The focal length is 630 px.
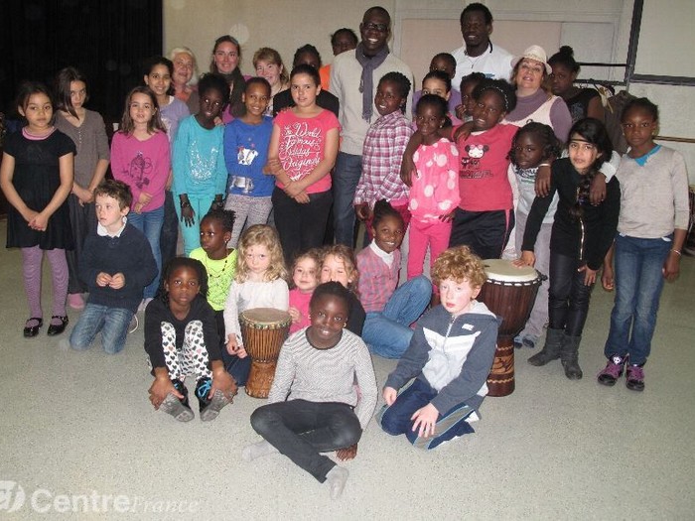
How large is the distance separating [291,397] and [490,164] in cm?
154

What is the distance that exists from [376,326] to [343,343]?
0.79 m

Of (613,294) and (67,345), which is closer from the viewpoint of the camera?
(67,345)

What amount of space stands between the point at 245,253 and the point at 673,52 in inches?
241

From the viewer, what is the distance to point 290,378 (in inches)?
96.5

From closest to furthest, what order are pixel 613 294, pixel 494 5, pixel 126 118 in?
pixel 126 118 < pixel 613 294 < pixel 494 5

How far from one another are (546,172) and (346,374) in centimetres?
146

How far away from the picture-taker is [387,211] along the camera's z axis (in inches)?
126

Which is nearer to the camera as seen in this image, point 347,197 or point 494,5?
point 347,197

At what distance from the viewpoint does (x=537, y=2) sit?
24.5 ft

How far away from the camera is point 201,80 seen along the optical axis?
360 cm

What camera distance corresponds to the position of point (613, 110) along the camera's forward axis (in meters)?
5.00

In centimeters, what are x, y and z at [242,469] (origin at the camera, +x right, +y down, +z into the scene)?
(-38, 77, 232)

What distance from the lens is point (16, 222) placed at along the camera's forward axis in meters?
3.30

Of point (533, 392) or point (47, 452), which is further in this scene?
point (533, 392)

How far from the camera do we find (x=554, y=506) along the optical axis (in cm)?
220

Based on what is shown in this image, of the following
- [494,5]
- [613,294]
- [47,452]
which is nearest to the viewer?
[47,452]

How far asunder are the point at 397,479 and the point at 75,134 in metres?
2.58

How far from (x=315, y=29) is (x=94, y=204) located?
5.59 meters

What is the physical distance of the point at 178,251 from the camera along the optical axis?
523cm

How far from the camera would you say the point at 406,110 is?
149 inches

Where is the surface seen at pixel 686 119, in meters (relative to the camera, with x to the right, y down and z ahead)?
(3.76, -1.56, 7.03)

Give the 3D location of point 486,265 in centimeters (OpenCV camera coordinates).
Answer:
(66, 2, 301)
